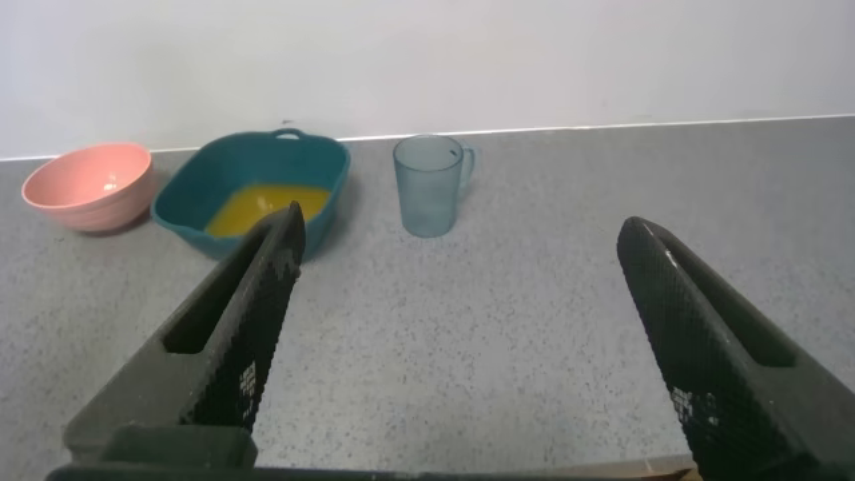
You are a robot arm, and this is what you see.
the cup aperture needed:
8.0 centimetres
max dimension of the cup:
12.9 centimetres
